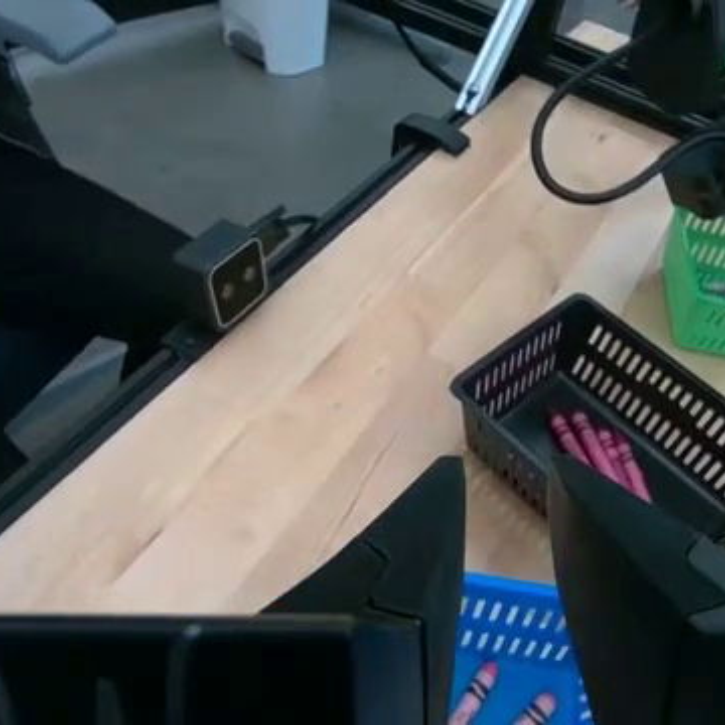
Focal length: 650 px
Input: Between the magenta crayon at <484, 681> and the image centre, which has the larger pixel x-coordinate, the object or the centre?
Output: The object.
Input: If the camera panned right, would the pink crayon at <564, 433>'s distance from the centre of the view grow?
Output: No.
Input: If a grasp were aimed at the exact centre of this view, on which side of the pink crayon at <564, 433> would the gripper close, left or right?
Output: Left.
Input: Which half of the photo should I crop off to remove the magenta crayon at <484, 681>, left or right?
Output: Right.
